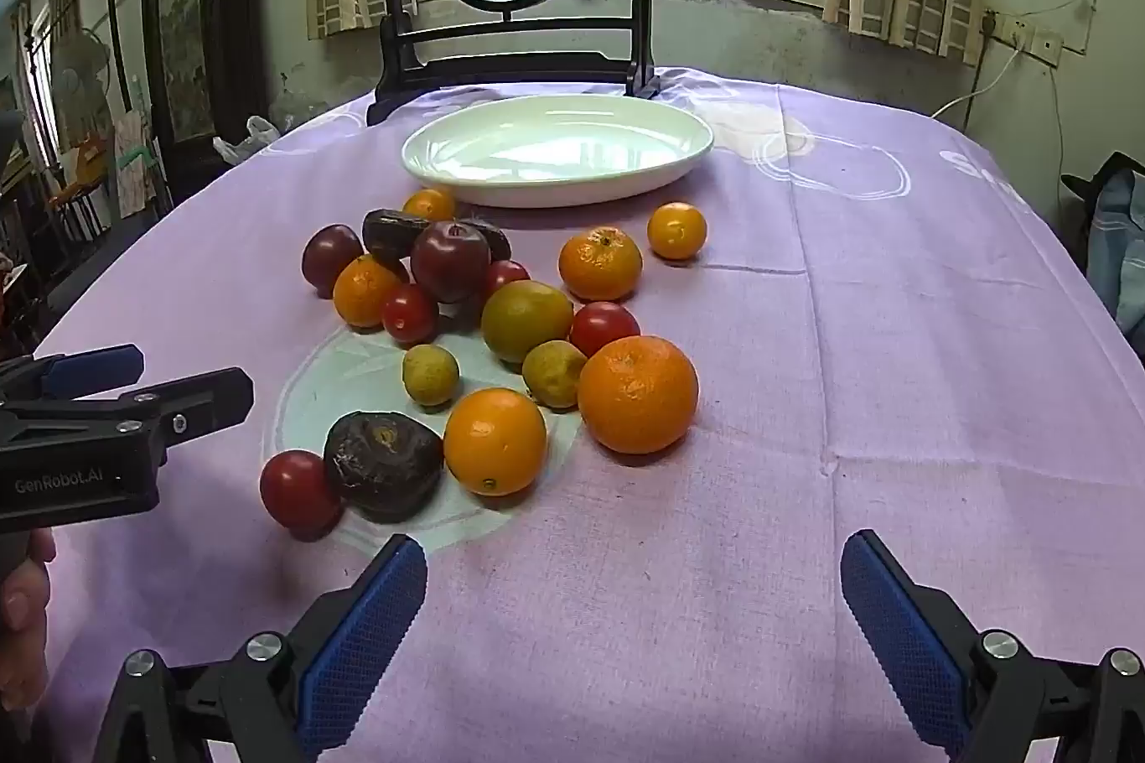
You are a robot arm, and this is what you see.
> What's the spatial distance between the orange fruit at (640, 386) and the red tomato at (300, 500), in cm? No need to be exact. Say it as you would aloud.
thirteen centimetres
> For my lab report, what is the width of the orange fruit at (640, 386), in cm? No need to be exact. Say it as you would aloud.
four centimetres
> How much distance separates the camera from the small yellow fruit at (431, 375), in cm? No need to be exact. Say it as you would aloud.
twenty centimetres
> Which one is closer up, the orange fruit at (640, 386) or the white plate?
the orange fruit
